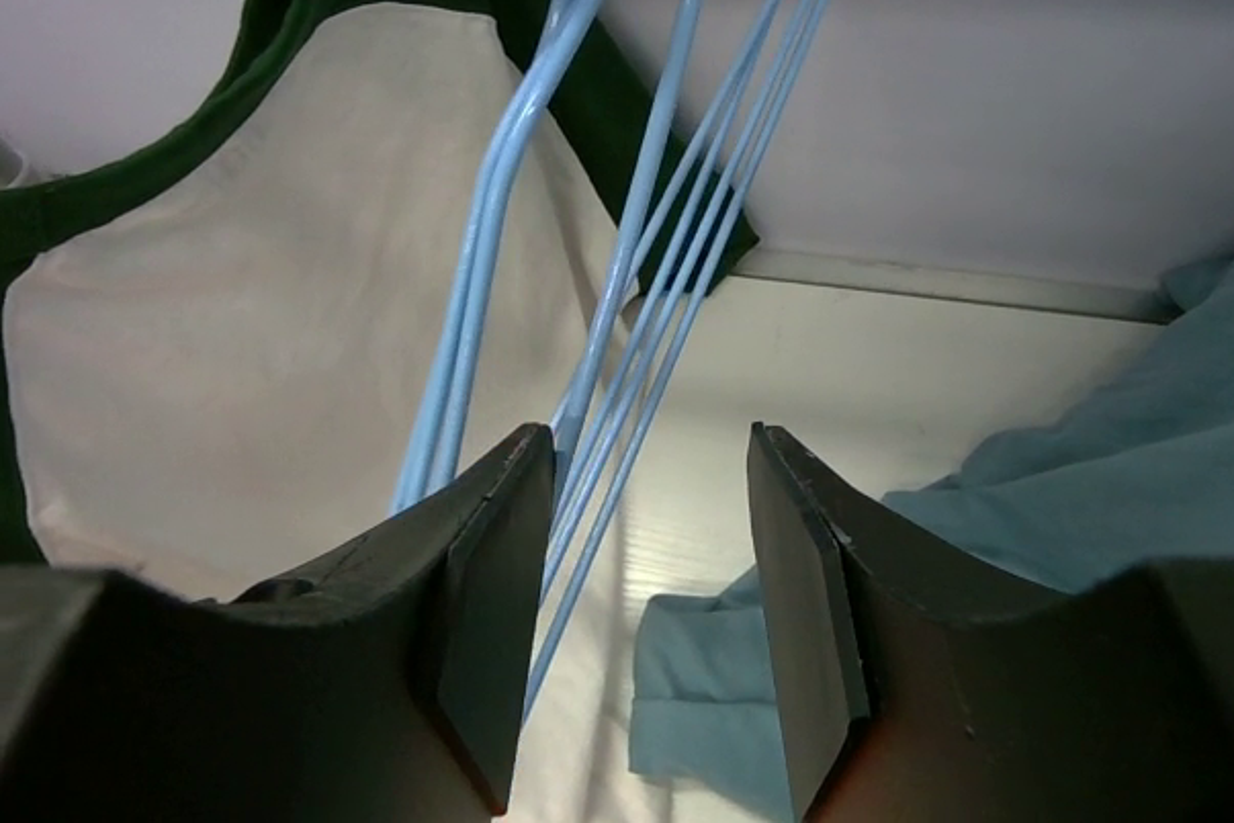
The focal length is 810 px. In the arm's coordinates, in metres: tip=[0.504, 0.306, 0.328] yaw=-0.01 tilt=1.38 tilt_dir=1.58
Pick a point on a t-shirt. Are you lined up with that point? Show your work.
T-shirt: pixel (226, 295)
Where the gripper would land if lowered straight down: (705, 662)
Offset right in the picture ≈ -0.175 m
Offset up in the picture ≈ 0.109 m
Picture right, in the arm's axes = (cos(yaw), sin(yaw)) = (cos(-0.01), sin(-0.01)) = (1.000, -0.010)
Picture up, in the arm's axes = (-sin(yaw), cos(yaw)) = (0.010, 1.000)
Move = offset right · picture right + offset up · picture up = -0.175 · (1.000, -0.010) + 0.109 · (0.010, 1.000) = (-0.174, 0.111) m
New position = tip + move = (0.504, 0.306) + (-0.174, 0.111) = (0.330, 0.417) m
Distance to move = √((-0.174)² + 0.111²) = 0.206 m
Lined up (within 0.02 m)? 0.206 ≥ 0.02, so no
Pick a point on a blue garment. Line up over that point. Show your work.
Blue garment: pixel (1179, 459)
Where the gripper would land if lowered straight down: (705, 662)
Offset right in the picture ≈ 0.198 m
Offset up in the picture ≈ 0.062 m
Picture right, in the arm's axes = (cos(yaw), sin(yaw)) = (cos(-0.01), sin(-0.01)) = (1.000, -0.010)
Picture up, in the arm's axes = (-sin(yaw), cos(yaw)) = (0.010, 1.000)
Move = offset right · picture right + offset up · picture up = 0.198 · (1.000, -0.010) + 0.062 · (0.010, 1.000) = (0.199, 0.060) m
New position = tip + move = (0.504, 0.306) + (0.199, 0.060) = (0.703, 0.366) m
Distance to move = √(0.199² + 0.060²) = 0.208 m
Lined up already (within 0.02 m)? 0.208 ≥ 0.02, so no
